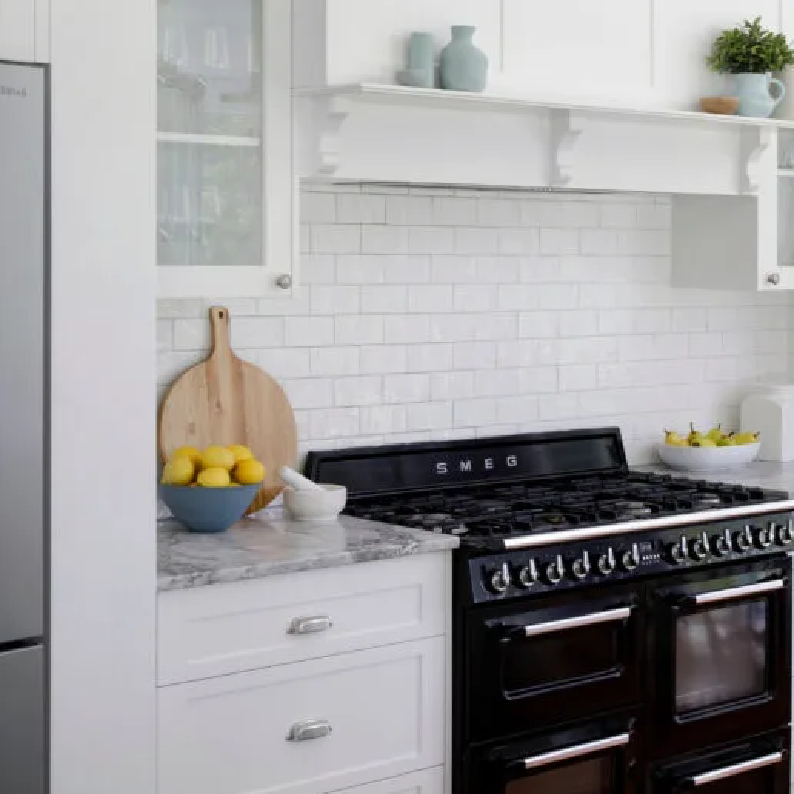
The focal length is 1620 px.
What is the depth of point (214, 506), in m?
3.65
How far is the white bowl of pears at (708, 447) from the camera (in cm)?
495.7
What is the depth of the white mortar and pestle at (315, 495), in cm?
386.1
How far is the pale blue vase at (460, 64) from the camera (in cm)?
396.3
